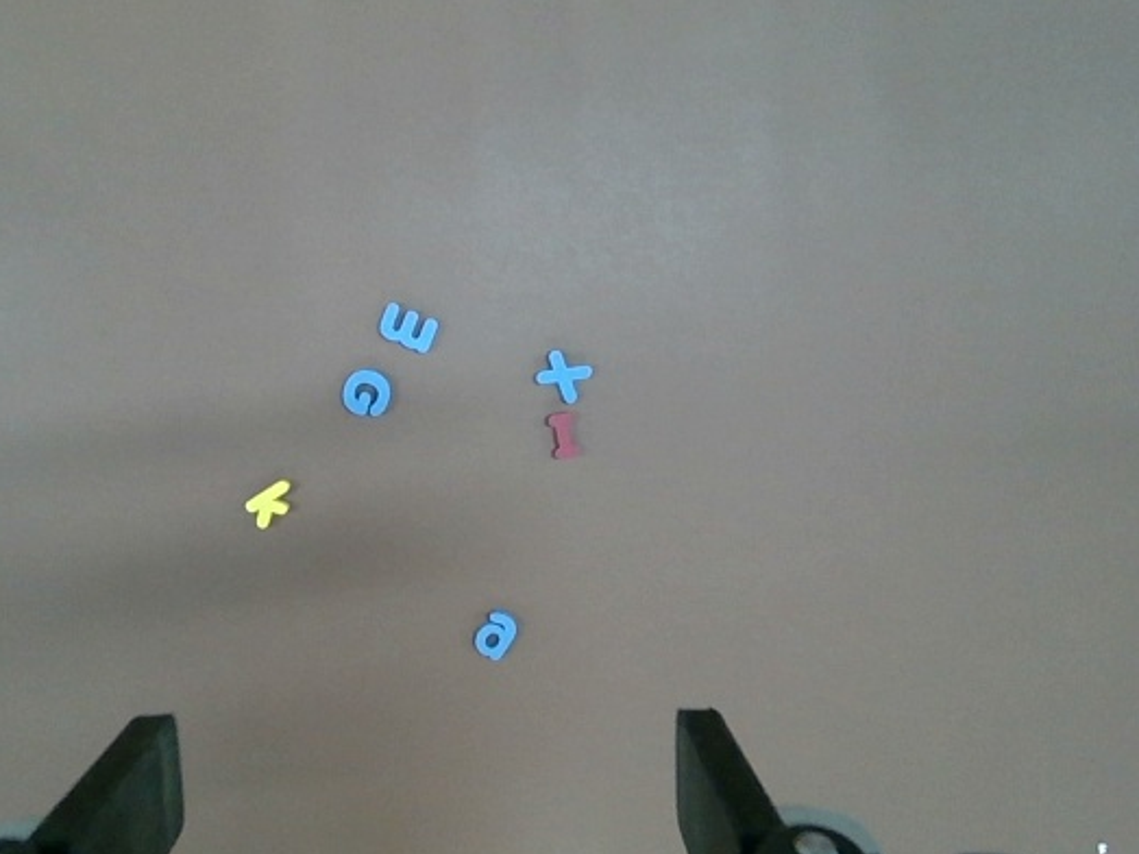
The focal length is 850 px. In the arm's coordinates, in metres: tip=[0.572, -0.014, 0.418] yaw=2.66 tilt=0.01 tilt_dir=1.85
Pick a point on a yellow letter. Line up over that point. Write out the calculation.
Yellow letter: pixel (268, 504)
Spot straight below the gripper: (458, 427)
Error right in the image ≈ -0.131 m
Error up in the image ≈ -0.051 m
Image right, in the arm's axes = (cos(yaw), sin(yaw)) = (cos(2.66), sin(2.66)) = (-0.886, 0.463)
Image up, in the arm's axes = (-sin(yaw), cos(yaw)) = (-0.463, -0.886)
Move = error right * image right + error up * image up = -0.131 * (-0.886, 0.463) + (-0.051) * (-0.463, -0.886) = (0.140, -0.015) m
Target = tip + move = (0.572, -0.014) + (0.140, -0.015) = (0.712, -0.029) m
Distance to move = sqrt(0.140^2 + (-0.015)^2) = 0.141 m
Lined up already (within 0.02 m)? 0.141 >= 0.02, so no
